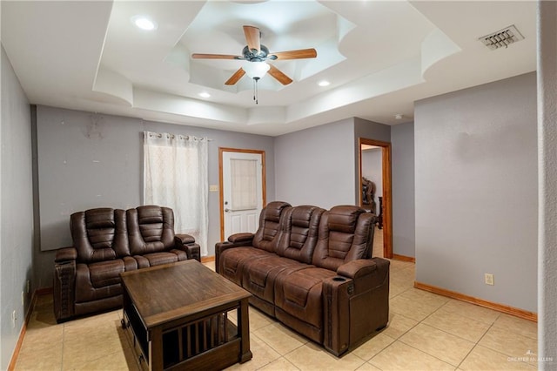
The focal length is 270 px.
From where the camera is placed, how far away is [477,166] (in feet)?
10.0

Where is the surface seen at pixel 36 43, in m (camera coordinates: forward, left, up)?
(2.02, 1.82, 1.07)

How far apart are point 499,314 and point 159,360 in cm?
330

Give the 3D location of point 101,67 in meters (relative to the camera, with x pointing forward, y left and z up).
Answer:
(3.02, 2.00, 1.33)

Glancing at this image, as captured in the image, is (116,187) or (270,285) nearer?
(270,285)

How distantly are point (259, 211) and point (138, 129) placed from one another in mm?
2738

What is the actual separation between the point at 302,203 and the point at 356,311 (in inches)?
124

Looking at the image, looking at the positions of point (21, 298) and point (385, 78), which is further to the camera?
point (385, 78)

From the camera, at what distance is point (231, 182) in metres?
5.32

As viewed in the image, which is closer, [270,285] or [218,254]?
[270,285]

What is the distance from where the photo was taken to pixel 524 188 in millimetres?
2752

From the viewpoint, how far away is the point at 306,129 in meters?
5.23

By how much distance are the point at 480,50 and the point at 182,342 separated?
10.9ft

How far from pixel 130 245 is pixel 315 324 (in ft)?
8.76

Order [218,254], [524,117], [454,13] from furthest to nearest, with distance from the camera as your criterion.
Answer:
[218,254]
[524,117]
[454,13]

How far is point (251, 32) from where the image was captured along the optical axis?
2260 millimetres

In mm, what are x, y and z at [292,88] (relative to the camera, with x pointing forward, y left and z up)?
(3818, -205, 1384)

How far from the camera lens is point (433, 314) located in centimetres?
284

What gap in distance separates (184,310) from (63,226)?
2.90 metres

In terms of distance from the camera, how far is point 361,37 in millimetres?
2436

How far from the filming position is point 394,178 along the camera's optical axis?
16.1ft

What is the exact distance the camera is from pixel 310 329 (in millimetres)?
2297

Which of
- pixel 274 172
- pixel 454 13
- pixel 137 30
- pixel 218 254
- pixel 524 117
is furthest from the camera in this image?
pixel 274 172
